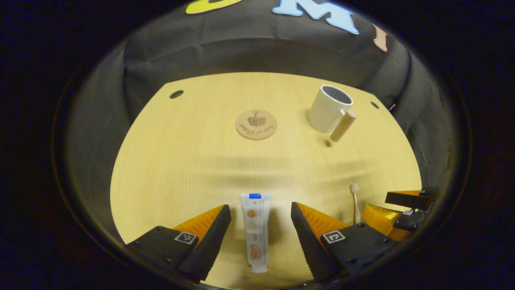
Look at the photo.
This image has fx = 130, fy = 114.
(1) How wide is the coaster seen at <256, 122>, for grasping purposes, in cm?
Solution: Approx. 8.9 cm
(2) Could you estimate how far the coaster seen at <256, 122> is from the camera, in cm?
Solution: Approx. 27.5 cm
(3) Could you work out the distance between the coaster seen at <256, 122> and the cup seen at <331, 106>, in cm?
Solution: Approx. 16.5 cm
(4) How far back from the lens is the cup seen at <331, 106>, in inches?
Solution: Approx. 8.4 in
